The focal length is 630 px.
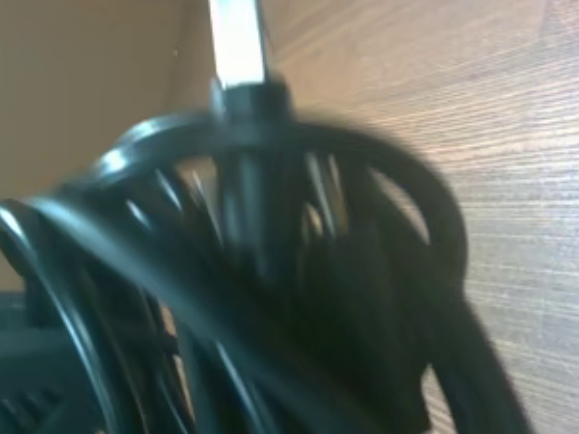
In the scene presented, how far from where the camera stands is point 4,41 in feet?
2.51

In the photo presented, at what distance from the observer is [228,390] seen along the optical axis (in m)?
0.09

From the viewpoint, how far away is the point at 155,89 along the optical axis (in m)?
0.86

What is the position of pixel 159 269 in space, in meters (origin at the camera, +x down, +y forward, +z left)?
(0.007, 0.085, 0.018)

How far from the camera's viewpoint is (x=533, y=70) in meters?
0.33

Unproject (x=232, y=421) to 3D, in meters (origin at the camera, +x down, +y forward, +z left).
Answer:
(0.029, 0.089, 0.008)

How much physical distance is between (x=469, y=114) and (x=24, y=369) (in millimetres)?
307

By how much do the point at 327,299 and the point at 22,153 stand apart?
0.78 metres

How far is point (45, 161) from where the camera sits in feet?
2.61

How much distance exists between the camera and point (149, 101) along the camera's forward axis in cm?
85.5

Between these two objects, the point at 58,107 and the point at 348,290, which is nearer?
the point at 348,290

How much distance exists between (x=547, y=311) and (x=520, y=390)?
0.04 m

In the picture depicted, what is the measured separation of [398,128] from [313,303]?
331 millimetres

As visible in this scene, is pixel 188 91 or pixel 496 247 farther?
pixel 188 91

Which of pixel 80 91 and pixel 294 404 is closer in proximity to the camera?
pixel 294 404

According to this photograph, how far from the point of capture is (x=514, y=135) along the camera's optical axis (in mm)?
333

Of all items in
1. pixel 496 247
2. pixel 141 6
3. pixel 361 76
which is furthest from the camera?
pixel 141 6

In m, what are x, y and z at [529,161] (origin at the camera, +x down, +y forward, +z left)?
(-0.025, 0.322, -0.109)

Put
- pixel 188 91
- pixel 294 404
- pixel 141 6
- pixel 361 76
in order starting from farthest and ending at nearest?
pixel 141 6
pixel 188 91
pixel 361 76
pixel 294 404

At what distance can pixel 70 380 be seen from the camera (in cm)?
10.6

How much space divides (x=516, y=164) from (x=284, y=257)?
26.1 centimetres

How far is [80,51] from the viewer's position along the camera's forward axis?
810mm

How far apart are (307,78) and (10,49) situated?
453 mm
